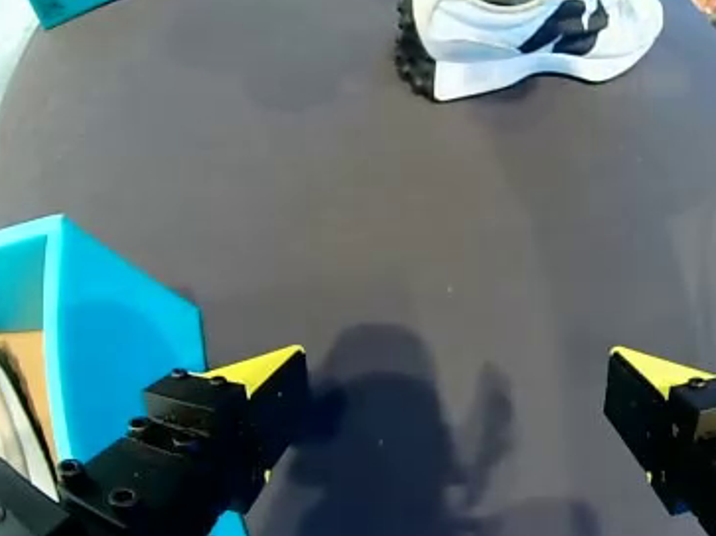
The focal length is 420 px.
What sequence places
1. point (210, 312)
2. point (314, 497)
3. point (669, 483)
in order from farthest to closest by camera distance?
point (210, 312) → point (314, 497) → point (669, 483)

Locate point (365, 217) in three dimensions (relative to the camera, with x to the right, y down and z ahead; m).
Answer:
(0.005, -0.034, 0.286)

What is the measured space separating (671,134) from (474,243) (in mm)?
231

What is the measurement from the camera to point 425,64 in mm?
306

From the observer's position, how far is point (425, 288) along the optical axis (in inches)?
10.53

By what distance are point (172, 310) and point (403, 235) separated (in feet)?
0.521

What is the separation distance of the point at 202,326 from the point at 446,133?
0.751 ft

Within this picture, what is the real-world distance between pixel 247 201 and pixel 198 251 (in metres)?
0.051

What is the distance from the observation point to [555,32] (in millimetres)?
256

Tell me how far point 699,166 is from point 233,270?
40.2 centimetres

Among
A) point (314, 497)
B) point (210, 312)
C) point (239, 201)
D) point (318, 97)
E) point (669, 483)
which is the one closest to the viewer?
point (669, 483)

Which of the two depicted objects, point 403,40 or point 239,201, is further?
point 403,40

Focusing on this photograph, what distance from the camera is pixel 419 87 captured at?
31.8cm

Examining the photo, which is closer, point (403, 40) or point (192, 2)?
point (403, 40)

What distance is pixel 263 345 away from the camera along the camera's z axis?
10.38 inches

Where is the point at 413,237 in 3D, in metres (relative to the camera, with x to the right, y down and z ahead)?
(0.037, -0.021, 0.279)

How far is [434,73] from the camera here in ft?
0.986

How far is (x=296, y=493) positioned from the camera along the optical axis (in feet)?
0.768

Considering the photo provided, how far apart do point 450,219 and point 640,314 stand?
6.11 inches

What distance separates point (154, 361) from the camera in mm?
198

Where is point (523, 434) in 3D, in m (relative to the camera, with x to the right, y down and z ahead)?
(0.096, 0.109, 0.234)

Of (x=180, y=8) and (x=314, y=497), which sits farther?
(x=180, y=8)

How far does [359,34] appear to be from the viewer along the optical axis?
0.343m
